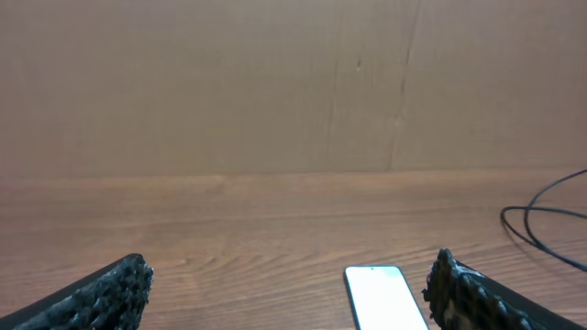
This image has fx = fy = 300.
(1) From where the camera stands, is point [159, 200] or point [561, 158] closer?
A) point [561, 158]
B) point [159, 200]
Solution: B
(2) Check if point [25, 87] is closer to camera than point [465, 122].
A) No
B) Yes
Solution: B
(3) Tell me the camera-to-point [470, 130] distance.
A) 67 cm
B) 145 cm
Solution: A
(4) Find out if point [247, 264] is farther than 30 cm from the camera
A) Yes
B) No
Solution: A
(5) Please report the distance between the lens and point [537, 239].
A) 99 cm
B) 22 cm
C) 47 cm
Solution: C
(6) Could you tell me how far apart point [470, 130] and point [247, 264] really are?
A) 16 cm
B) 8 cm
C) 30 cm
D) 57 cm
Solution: D
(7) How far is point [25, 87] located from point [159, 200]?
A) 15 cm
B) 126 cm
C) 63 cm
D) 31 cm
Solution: D
